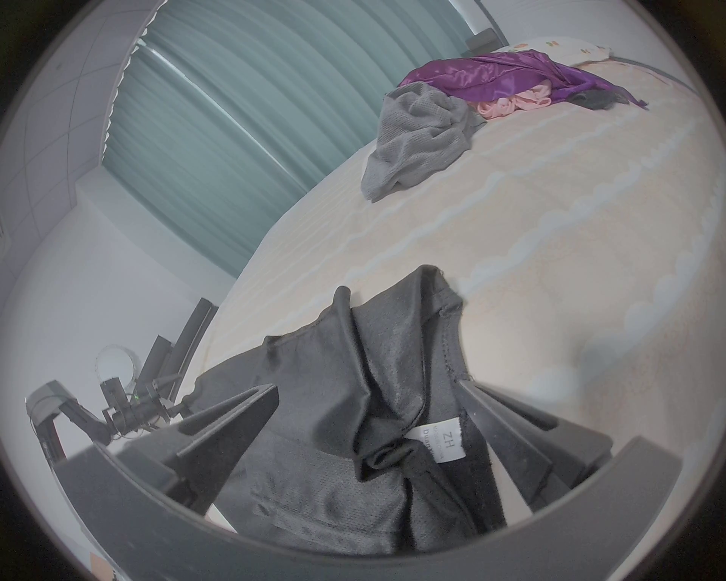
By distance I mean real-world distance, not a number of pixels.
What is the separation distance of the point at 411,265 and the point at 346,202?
308mm

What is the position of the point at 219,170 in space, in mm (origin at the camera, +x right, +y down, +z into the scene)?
(-1248, -1045, 1302)

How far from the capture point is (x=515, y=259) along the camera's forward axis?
0.101m

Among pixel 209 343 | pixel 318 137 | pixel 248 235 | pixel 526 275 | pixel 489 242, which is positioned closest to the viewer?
pixel 526 275

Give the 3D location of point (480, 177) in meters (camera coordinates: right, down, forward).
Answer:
(0.118, -0.112, 0.161)

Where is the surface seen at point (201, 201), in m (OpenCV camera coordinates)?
(-1.612, -0.889, 1.507)

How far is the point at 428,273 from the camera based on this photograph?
11.6 cm

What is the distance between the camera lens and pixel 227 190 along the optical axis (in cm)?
144.9

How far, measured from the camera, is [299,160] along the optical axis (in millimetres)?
1291

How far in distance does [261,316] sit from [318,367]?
0.249 meters

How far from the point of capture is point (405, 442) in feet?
0.251

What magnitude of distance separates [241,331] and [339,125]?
56.31 inches

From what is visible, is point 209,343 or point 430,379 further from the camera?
point 209,343

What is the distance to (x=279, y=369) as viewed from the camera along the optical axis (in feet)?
0.587

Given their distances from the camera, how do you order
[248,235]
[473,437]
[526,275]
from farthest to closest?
[248,235] > [526,275] > [473,437]

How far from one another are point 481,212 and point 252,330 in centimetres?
38.9

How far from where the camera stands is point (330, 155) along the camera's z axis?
126.8cm

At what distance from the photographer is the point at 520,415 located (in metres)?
0.051

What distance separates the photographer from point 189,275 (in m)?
1.824

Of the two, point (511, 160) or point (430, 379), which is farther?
point (511, 160)

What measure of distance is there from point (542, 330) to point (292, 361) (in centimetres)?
18.6

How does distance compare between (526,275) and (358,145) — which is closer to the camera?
(526,275)

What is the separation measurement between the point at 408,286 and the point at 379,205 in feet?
0.641
